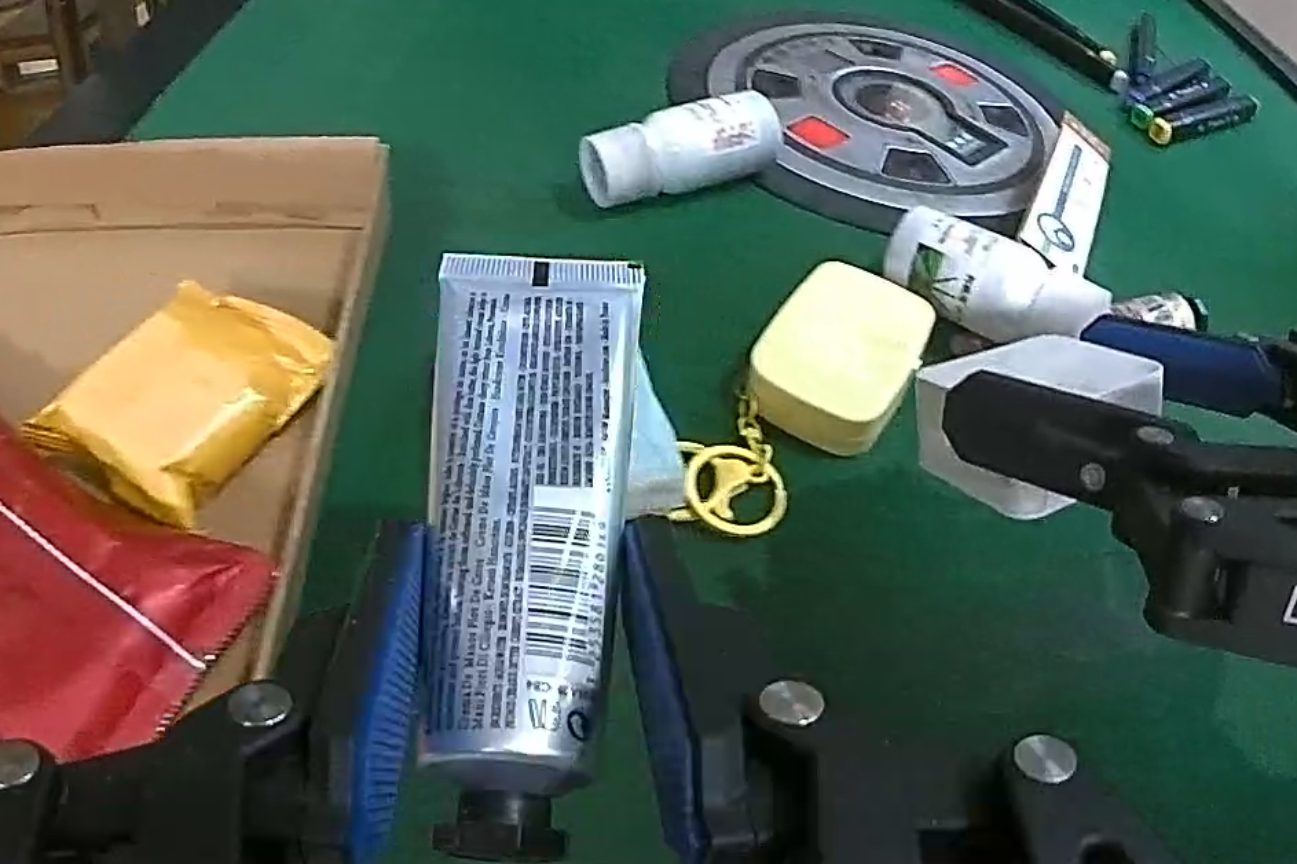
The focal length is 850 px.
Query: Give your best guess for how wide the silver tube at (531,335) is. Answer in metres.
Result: 0.025 m.
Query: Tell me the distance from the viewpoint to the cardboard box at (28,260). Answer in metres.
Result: 0.311 m.
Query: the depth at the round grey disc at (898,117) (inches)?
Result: 15.1 in.
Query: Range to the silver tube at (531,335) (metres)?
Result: 0.139 m.
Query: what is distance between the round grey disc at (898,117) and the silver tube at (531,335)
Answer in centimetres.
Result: 32.2 cm.
